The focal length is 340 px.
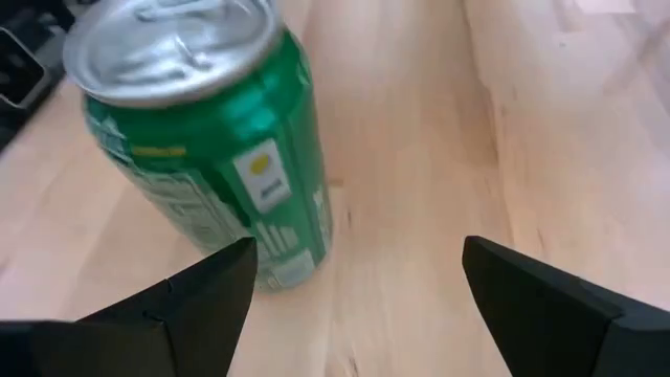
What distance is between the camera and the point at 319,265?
7.01 inches

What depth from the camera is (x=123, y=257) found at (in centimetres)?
18.9

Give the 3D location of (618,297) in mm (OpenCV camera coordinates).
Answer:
(55, 21, 65)

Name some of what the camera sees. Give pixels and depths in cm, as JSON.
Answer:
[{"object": "can", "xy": [209, 147], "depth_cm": 8.9}]

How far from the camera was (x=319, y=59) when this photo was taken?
0.270m

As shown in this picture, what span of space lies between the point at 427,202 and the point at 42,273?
0.219 meters

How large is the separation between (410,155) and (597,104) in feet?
0.439

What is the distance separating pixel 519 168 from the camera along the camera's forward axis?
0.661 feet

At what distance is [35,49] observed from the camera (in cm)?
25.9

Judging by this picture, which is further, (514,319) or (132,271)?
(132,271)

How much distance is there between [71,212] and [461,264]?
0.758 feet

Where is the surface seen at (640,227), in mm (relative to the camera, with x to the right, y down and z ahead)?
(162, 20, 177)

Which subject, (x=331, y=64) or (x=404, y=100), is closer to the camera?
(x=404, y=100)

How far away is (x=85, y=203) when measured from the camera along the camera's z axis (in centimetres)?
21.0

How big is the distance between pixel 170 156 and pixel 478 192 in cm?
16.5

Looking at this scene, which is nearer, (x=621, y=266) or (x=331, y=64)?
(x=621, y=266)

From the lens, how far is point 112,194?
0.696ft

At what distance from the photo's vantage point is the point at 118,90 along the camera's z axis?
0.266ft
